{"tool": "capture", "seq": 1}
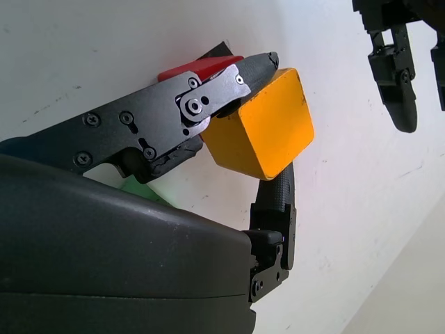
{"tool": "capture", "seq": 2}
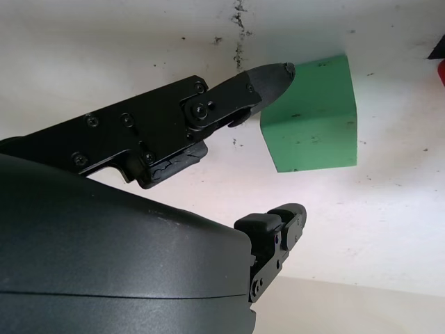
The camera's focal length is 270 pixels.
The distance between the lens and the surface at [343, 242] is 39.6 cm.
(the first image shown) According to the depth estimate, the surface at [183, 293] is 6.9 cm from the camera.
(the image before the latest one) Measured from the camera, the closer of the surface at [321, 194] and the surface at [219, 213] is the surface at [219, 213].
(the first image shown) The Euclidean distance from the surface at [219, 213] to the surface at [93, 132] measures 20.6 cm.
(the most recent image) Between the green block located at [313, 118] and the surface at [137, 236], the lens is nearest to the surface at [137, 236].
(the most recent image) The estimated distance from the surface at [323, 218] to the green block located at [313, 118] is 23.8 cm.
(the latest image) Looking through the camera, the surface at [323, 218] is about 33.7 cm away.
